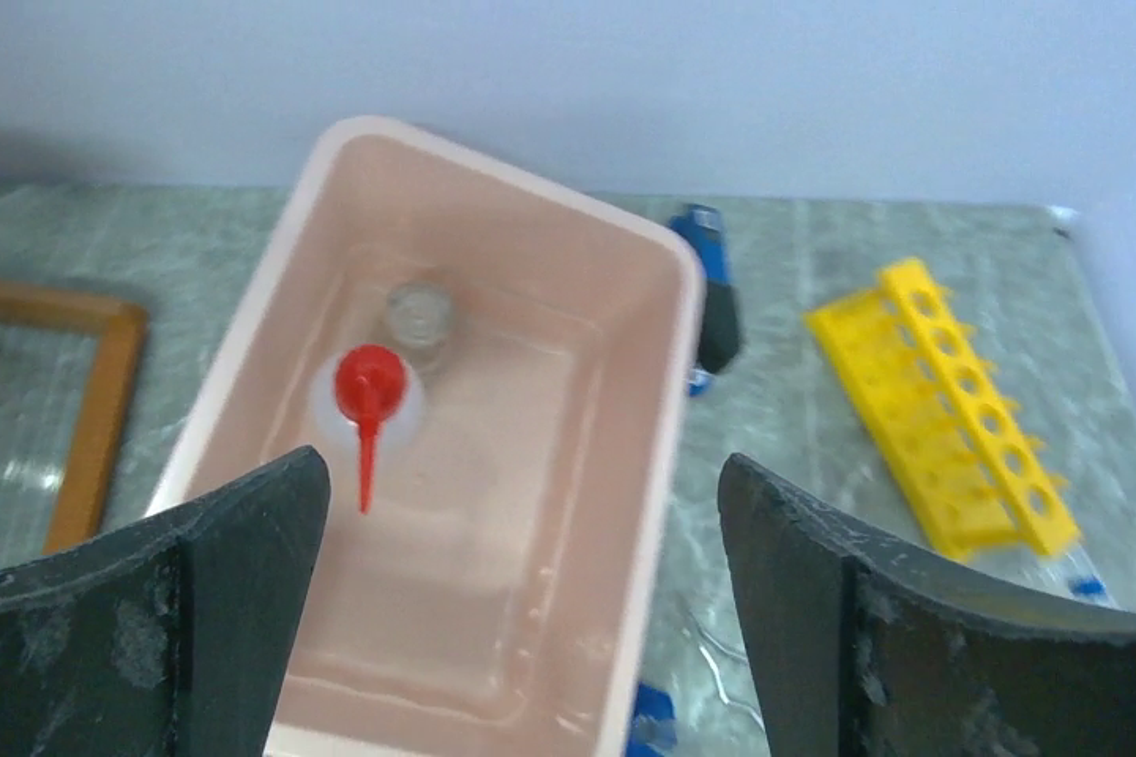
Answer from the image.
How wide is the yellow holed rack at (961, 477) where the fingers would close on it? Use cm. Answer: 9.6 cm
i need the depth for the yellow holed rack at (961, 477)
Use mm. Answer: 549 mm
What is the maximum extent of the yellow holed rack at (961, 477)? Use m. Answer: 0.215 m
